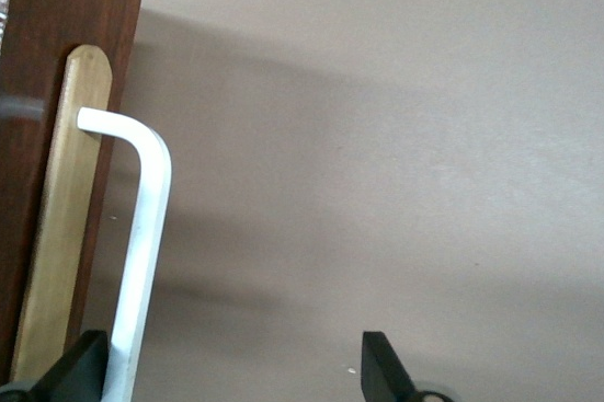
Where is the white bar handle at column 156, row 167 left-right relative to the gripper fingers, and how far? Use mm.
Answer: 24 mm left, roughly.
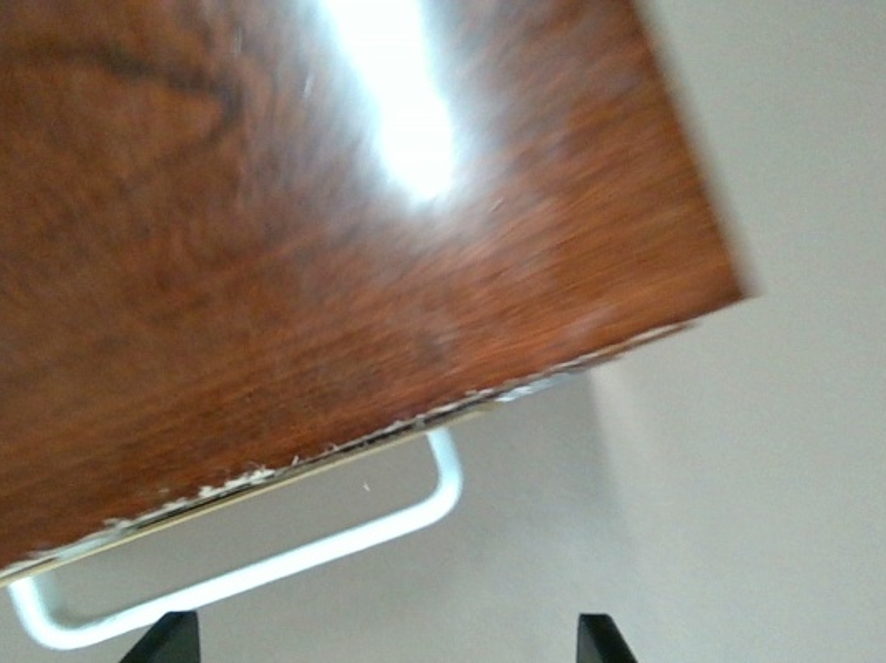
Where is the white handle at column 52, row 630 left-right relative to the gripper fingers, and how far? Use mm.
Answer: 123 mm left, roughly.
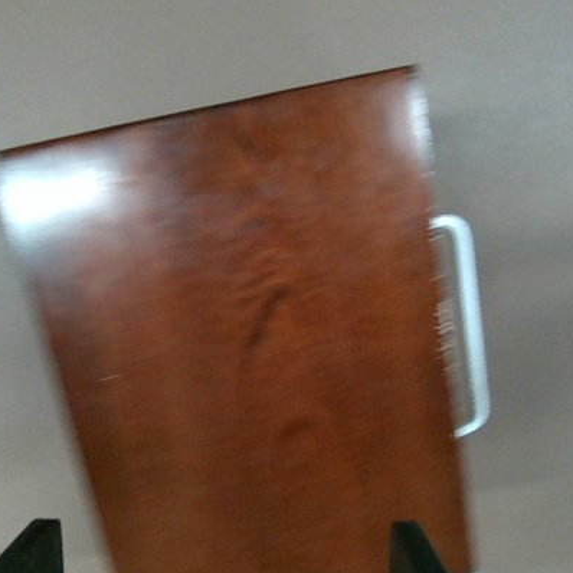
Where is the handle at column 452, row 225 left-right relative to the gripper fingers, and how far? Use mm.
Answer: 146 mm right, roughly.
